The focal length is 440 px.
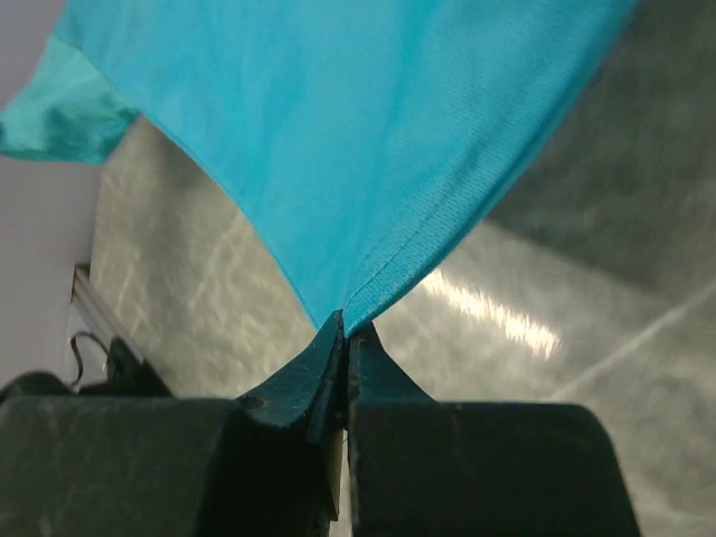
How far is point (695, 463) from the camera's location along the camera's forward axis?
0.194m

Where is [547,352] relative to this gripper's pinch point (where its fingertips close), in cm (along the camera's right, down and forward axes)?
(10.2, 2.8, 8.5)

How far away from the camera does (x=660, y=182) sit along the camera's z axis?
0.198 meters

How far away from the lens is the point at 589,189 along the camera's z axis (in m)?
0.218

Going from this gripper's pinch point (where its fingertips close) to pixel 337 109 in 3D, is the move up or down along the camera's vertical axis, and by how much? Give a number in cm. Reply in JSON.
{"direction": "up", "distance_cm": 10.5}

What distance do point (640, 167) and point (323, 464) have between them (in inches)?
8.23

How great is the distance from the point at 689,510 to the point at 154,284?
1.769ft

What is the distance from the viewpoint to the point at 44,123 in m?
0.394

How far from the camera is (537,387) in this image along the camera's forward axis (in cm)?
23.9

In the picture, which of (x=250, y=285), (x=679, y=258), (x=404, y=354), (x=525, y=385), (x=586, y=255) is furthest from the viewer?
(x=250, y=285)

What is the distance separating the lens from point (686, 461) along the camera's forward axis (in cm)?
19.6

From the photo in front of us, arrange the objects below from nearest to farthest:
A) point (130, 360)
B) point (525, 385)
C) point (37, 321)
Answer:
point (525, 385)
point (130, 360)
point (37, 321)

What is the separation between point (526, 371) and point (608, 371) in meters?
0.041

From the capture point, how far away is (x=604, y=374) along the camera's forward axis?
0.711 ft

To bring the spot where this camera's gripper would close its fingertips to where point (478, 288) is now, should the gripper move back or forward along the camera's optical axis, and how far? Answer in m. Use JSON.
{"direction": "forward", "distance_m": 0.110}

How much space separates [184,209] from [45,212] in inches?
13.11

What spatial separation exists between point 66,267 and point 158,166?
1.112ft

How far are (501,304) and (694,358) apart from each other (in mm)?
91

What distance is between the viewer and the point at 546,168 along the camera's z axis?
0.230 meters

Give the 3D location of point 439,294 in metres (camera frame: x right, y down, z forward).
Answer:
(0.045, 0.018, 0.277)

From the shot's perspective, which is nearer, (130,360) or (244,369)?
(244,369)

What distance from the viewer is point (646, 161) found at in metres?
0.201

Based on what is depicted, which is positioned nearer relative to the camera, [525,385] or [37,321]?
[525,385]

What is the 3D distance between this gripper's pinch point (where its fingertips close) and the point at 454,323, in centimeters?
13.6

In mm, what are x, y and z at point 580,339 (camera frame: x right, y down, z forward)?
(109, 37, 224)

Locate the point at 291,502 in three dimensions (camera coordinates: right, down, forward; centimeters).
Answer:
(-1.0, 3.1, 5.7)

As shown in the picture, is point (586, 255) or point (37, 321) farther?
point (37, 321)
